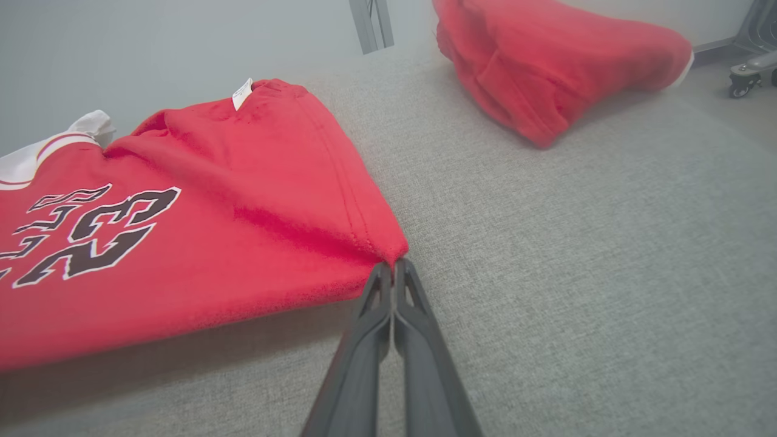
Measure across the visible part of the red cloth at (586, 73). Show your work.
Real size ≈ 14.0 cm
Edge pixels: (457, 73), (682, 73)
Size in pixels = 682 - 457 = 225 px
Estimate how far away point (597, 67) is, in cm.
15.5
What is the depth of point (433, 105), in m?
0.23
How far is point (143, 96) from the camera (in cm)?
57.3
